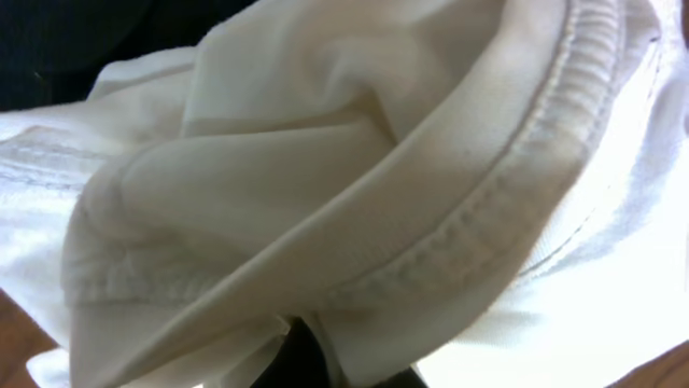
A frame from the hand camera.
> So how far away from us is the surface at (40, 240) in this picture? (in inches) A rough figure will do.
6
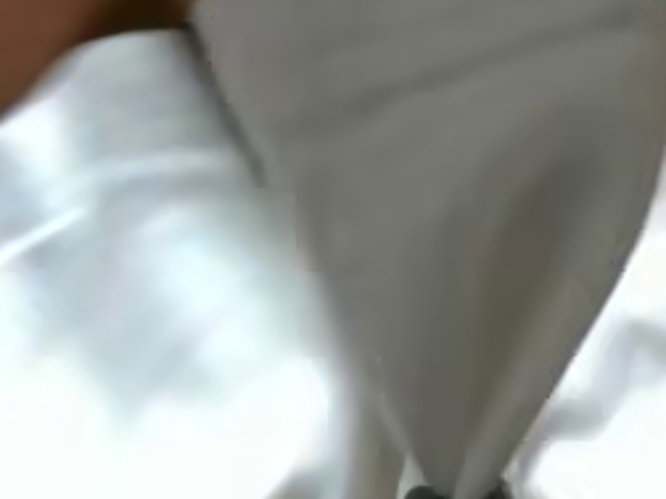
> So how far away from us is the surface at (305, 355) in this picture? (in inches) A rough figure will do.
6
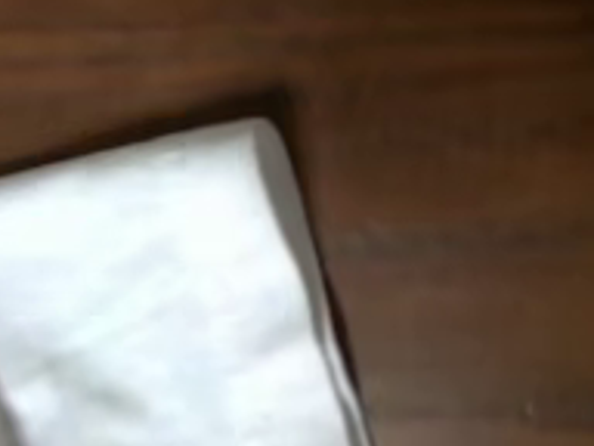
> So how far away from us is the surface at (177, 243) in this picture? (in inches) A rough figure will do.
7
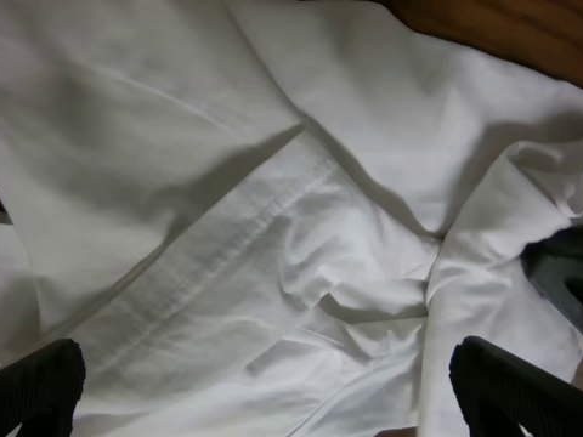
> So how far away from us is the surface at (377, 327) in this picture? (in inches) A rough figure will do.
8
